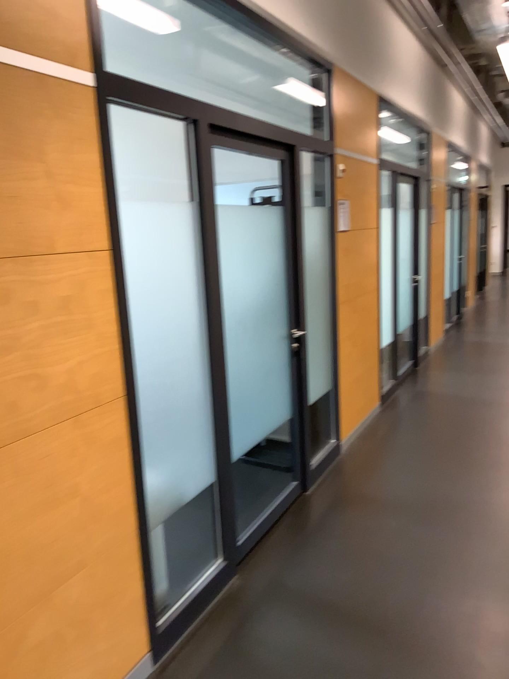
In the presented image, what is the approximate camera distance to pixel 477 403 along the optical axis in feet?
16.3

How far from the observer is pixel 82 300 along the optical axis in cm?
178

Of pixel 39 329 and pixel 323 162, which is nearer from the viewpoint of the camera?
pixel 39 329

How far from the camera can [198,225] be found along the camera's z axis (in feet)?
8.22

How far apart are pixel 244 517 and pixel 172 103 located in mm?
2156

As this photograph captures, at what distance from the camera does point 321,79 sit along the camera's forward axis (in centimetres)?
387

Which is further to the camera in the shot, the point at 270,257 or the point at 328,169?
the point at 328,169

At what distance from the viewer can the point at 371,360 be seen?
4.82 metres

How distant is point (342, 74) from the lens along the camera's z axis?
13.1 ft

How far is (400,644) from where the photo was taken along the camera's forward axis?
2.19 metres

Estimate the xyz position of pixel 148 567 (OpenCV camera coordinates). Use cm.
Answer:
(-40, 89, 213)

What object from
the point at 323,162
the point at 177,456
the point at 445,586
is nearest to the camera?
the point at 177,456

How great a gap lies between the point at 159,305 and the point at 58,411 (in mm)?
644

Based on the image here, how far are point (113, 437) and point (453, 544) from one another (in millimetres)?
1894

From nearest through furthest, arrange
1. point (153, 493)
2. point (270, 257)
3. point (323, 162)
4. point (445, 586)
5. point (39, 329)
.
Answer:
1. point (39, 329)
2. point (153, 493)
3. point (445, 586)
4. point (270, 257)
5. point (323, 162)

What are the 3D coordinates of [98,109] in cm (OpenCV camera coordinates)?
(-50, -71, 180)

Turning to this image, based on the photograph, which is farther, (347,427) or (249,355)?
(347,427)

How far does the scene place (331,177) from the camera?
3.86m

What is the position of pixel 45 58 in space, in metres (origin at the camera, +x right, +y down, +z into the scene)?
(-0.59, -0.78, 1.61)

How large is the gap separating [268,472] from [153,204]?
84.0 inches

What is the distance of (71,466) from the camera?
1768mm

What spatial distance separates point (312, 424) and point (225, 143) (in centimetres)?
199

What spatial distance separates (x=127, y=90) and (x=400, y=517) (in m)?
2.55
